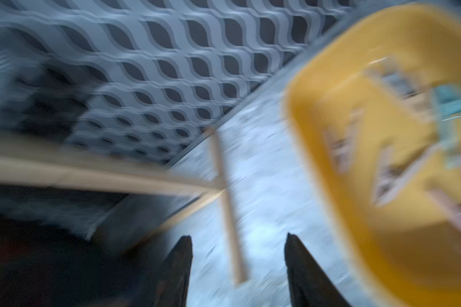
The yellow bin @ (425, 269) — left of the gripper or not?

No.

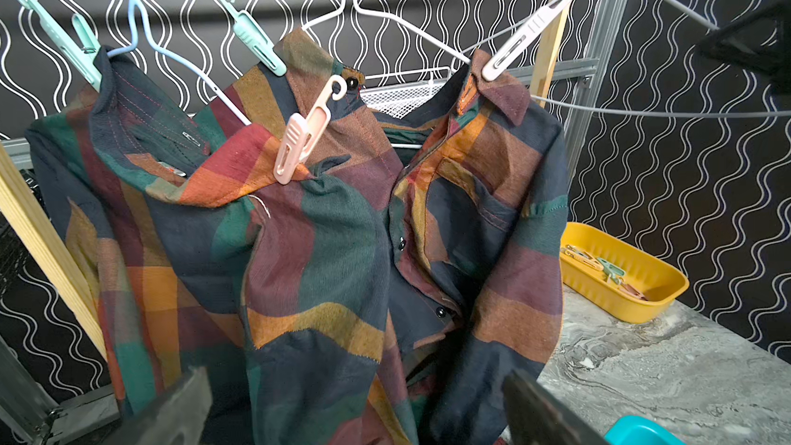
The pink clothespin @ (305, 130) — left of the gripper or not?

Yes.

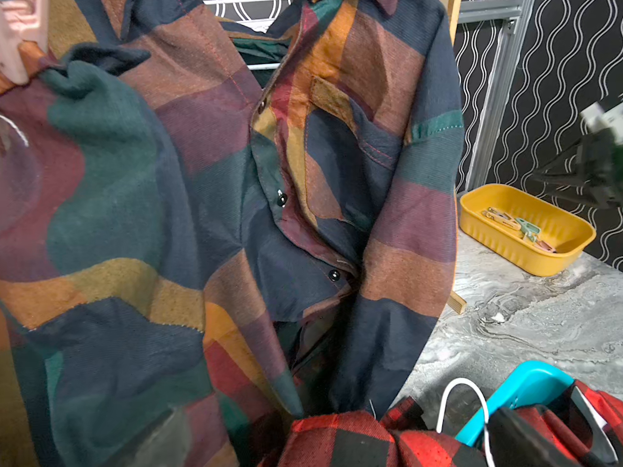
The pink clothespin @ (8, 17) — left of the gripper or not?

Yes.

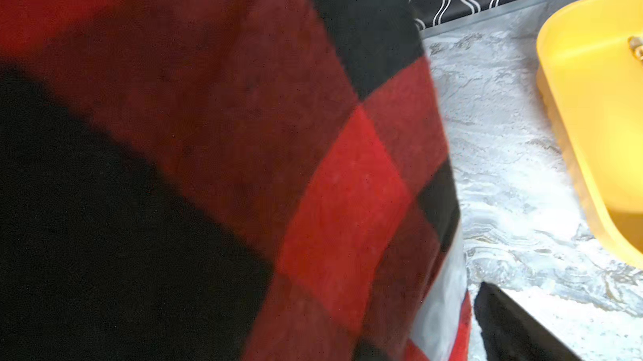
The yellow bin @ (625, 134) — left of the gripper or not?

No.

